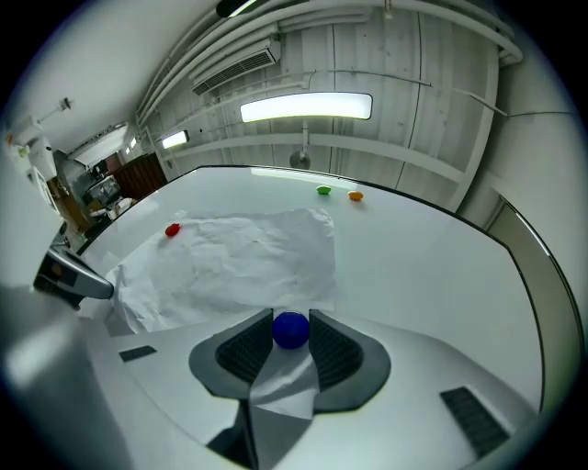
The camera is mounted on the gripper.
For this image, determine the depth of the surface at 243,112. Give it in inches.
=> about 40.2in
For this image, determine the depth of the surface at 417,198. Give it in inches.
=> about 10.6in
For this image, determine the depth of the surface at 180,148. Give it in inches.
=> about 82.1in
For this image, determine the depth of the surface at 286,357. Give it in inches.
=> about 3.4in
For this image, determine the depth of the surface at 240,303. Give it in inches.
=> about 4.6in
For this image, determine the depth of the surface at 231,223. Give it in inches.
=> about 8.2in
